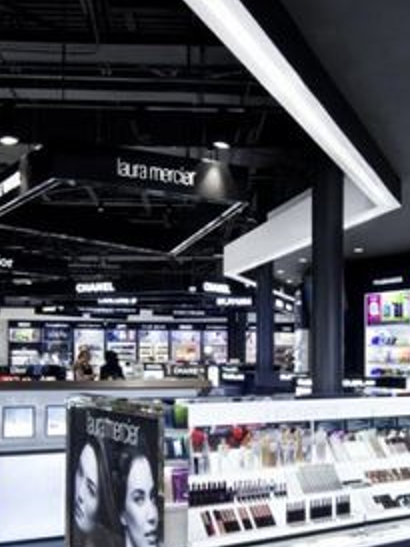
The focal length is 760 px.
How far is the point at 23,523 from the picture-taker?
583cm

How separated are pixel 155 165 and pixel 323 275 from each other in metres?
1.87

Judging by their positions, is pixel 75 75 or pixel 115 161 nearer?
pixel 115 161

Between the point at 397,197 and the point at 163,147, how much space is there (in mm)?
2508

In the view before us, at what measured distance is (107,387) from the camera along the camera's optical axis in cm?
758

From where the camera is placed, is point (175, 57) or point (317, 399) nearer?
point (317, 399)

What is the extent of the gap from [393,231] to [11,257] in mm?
5505

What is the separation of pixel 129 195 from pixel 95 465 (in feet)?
26.6

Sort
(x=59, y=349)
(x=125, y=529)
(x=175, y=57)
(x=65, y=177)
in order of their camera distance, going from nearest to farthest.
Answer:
(x=125, y=529) < (x=65, y=177) < (x=175, y=57) < (x=59, y=349)

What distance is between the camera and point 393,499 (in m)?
3.78

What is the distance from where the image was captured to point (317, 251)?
656 cm

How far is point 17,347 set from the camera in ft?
93.7

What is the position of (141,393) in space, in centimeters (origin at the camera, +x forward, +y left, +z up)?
(753, 63, -119)

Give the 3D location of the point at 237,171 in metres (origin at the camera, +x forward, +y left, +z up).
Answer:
(6.08, -0.26, 0.81)

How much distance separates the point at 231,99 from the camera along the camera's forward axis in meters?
6.59

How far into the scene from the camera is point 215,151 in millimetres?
7968

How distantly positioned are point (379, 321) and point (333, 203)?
7.03 m

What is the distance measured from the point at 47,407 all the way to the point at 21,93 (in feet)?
8.86

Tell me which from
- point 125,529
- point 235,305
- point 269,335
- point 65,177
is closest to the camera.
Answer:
point 125,529

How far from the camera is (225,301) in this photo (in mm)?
19623

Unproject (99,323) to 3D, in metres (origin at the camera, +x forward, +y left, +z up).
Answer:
(28.32, 3.90, -1.86)

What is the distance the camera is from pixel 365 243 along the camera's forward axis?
1134cm

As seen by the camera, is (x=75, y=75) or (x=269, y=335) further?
(x=269, y=335)
